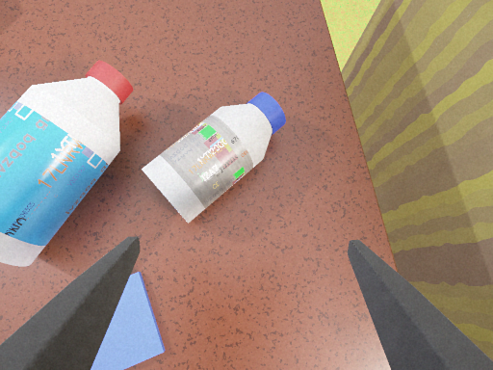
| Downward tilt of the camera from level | 75° |
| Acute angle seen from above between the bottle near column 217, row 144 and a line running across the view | 42° |
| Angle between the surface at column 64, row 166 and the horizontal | 51° |
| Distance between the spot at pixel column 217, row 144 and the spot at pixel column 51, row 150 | 3.9 in |
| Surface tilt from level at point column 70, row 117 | 26° |
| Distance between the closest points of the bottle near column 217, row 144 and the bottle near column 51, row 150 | 0.9 in |
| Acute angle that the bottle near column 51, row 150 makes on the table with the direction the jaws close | 59° |
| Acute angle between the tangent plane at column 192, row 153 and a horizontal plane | 9° |
